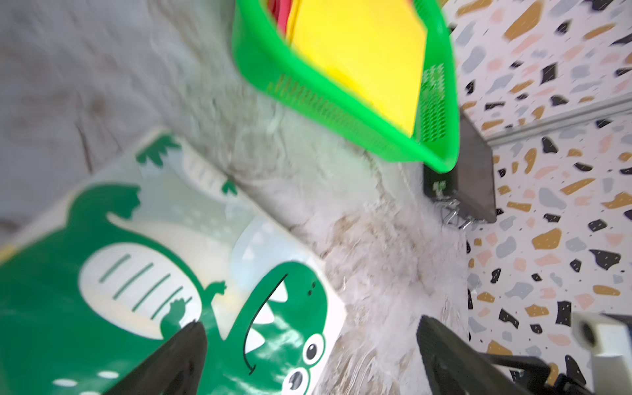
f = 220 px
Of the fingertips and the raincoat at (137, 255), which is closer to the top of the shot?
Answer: the raincoat at (137, 255)
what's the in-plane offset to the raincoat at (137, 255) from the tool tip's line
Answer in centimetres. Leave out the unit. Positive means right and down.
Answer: [-11, 0]
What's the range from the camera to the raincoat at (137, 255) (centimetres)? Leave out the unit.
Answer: 13
